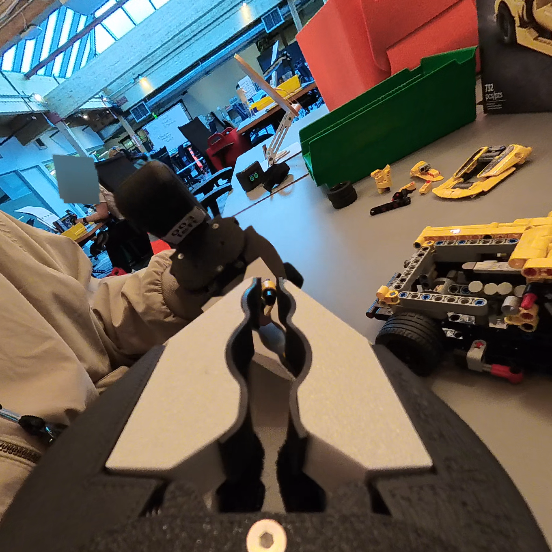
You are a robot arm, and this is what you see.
From this vantage point, how far off is the surface at (147, 1)? (Unit: inches) No need to be exact. Reply in plain English.
The surface at (147, 1) sits about 218 inches away.
I'd like the distance from the camera to the surface at (273, 175). (Unit: inches) No need to be exact. Reply in plain English.
It's 35 inches away.
farther from camera: the surface at (458, 330) or the surface at (111, 472)? Reply in plain English.
I think the surface at (458, 330).
Estimate depth: the surface at (529, 206). (Unit: inches) No need to be exact. Reply in plain English.
I'd say 13 inches.
Depth reading at the surface at (70, 480)? (Unit: inches) No need to be exact. Reply in plain English.
2 inches or so.
From where this photo was taken, how far away is the surface at (539, 493)? (Unit: inches) No need to be exact. Reply in plain English.
That's 6 inches.
